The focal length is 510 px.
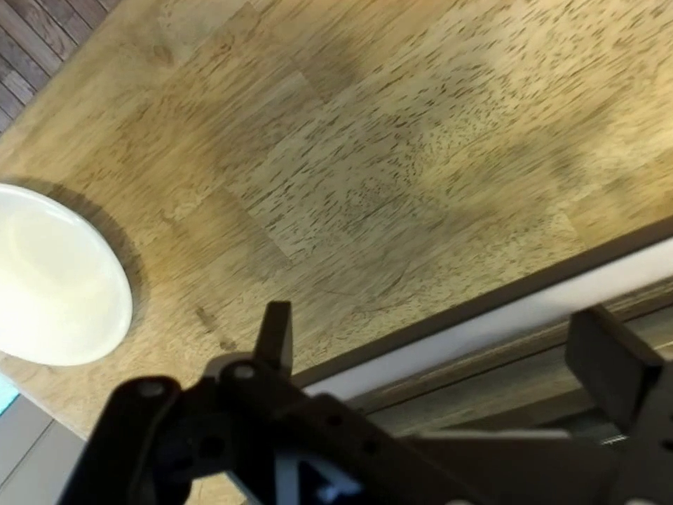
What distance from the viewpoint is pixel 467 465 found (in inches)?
3.50

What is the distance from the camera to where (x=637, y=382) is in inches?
4.92

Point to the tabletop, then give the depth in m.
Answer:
[409,162], 0.293 m

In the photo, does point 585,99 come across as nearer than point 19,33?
Yes

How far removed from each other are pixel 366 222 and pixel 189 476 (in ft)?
0.722

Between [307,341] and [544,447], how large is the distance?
0.933 feet

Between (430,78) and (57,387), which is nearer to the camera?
(430,78)

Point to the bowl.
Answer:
(23, 273)

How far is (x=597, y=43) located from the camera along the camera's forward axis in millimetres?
250

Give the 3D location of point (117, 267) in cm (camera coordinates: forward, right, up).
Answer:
(31.2, -13.3, -0.9)

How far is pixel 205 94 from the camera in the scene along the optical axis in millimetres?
287

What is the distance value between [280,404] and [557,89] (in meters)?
0.234

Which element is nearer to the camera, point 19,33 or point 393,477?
point 393,477

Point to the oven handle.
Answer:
[500, 320]

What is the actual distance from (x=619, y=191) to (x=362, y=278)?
0.157 metres

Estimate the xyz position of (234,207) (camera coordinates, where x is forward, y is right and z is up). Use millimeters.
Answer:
(321, -64, 28)

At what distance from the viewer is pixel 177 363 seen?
39.6 centimetres

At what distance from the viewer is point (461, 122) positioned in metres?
0.277

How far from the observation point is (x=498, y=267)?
0.321 meters

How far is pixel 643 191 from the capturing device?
11.17 inches
